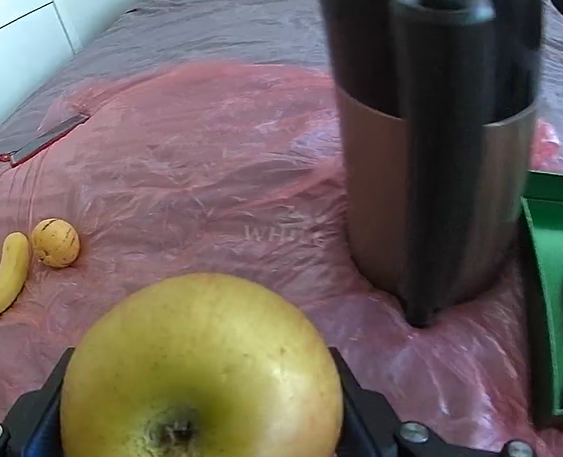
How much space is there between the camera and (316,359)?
8.3cm

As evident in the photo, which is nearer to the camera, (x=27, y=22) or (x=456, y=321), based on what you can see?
(x=456, y=321)

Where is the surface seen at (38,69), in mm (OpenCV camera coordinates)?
(-819, -582, 1112)

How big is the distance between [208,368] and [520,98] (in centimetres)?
19.2

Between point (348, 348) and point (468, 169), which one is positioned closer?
point (468, 169)

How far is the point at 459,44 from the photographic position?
0.314 ft

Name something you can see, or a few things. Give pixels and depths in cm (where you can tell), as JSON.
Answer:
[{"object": "large yellow-green apple", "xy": [201, 416], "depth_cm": 6.8}, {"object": "pink sheet", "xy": [212, 154], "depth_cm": 41.5}, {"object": "tall metal kettle", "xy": [437, 128], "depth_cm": 11.8}, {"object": "green tray", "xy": [539, 308]}]

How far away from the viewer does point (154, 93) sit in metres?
0.548

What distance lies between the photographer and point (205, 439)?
67 mm

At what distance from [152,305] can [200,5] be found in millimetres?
1274

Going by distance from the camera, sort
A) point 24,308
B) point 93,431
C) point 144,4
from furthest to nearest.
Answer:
point 144,4
point 24,308
point 93,431

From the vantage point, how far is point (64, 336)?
0.278 m

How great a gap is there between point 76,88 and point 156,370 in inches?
31.63

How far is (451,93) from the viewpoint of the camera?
107mm

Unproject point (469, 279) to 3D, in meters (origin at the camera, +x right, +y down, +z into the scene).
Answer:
(0.135, 0.033, 0.256)

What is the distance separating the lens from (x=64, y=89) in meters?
0.743

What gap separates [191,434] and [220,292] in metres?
0.031

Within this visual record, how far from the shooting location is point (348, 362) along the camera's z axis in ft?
0.778
